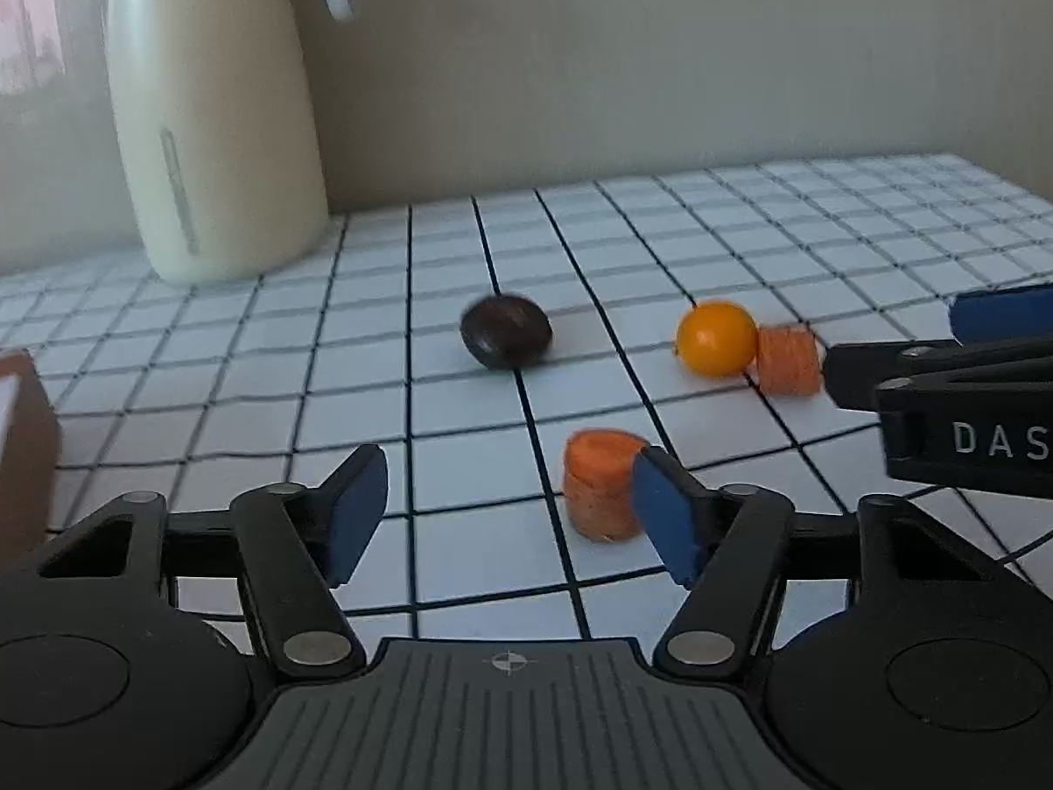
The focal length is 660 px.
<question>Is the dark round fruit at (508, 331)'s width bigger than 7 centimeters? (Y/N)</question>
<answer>N</answer>
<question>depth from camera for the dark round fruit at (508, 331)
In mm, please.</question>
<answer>Its depth is about 273 millimeters.</answer>
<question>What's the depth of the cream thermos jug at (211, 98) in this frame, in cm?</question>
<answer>Somewhere near 33.6 centimeters.</answer>
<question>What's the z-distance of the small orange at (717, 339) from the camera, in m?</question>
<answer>About 0.252 meters from the camera.</answer>
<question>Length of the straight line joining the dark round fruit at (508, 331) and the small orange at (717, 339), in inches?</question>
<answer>Best guess: 3.4 inches.</answer>
